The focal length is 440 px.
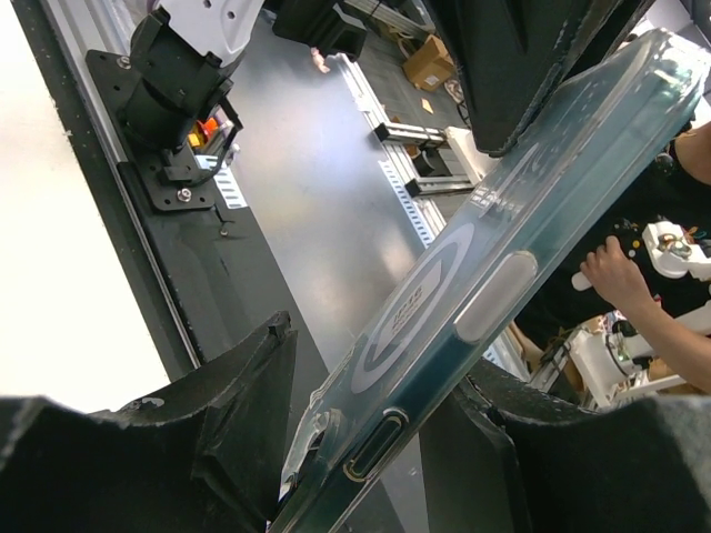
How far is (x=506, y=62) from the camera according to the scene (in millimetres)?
120

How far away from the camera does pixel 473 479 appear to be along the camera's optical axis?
0.073 meters

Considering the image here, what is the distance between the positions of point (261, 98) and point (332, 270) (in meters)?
0.252

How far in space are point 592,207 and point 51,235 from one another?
36.7 cm

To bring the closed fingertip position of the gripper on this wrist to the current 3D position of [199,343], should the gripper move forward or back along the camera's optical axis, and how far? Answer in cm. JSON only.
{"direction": "forward", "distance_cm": 22.7}

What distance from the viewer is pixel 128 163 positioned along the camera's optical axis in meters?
0.397

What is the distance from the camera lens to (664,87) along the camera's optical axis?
7.4 cm

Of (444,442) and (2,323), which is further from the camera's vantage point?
(2,323)

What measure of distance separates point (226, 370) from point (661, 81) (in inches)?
3.90

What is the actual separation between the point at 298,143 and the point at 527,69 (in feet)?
1.654

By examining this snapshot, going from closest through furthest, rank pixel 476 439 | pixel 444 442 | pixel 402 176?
pixel 476 439, pixel 444 442, pixel 402 176

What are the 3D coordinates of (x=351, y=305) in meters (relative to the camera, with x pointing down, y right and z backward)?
(0.043, -0.005, -0.525)

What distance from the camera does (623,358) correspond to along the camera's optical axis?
0.897 meters

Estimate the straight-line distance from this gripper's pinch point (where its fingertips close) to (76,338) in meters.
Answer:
0.259

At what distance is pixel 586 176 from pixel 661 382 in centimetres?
98.2

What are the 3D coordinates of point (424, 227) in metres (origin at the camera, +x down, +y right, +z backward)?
(-0.072, 0.115, -0.729)

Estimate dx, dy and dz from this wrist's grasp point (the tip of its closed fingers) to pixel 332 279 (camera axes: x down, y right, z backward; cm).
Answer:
(-0.8, -2.8, -37.2)

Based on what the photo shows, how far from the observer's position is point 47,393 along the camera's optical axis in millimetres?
285

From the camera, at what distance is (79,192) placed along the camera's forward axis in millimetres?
352

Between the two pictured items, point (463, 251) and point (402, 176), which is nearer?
point (463, 251)

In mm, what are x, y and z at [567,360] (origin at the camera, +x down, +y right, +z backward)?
(188, 441, -904)

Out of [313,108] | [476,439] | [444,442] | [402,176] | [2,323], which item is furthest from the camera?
[402,176]

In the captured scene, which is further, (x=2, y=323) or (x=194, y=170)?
(x=194, y=170)

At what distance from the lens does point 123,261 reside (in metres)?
0.358

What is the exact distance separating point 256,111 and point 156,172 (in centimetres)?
19.2

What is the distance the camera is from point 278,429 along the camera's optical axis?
0.116 meters

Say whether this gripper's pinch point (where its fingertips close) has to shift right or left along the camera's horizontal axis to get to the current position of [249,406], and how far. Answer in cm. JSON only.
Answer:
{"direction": "left", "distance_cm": 2.1}
